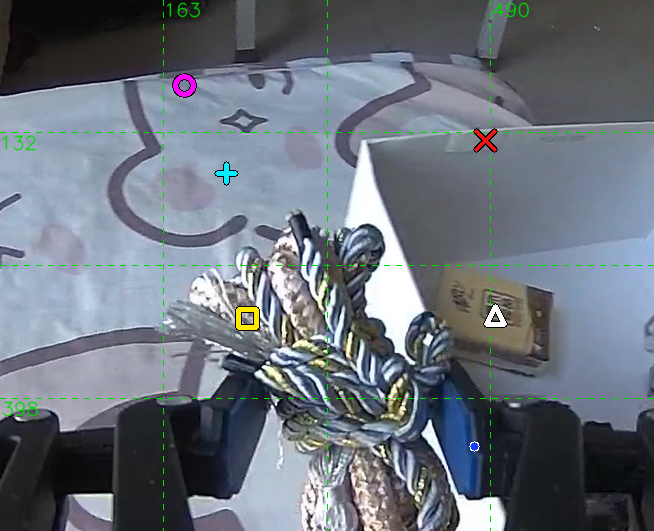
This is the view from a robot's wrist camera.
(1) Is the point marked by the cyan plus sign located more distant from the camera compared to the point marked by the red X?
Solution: yes
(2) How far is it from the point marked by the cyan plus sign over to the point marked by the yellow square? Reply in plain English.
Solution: roughly 34.8 cm
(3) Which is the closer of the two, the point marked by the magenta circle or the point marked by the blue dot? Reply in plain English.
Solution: the point marked by the blue dot
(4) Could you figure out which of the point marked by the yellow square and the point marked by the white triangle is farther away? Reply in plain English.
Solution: The point marked by the white triangle is the farther one.
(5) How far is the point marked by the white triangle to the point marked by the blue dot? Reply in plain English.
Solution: Approximately 28.3 cm.
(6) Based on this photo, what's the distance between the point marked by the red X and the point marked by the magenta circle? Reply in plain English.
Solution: About 28.6 cm.
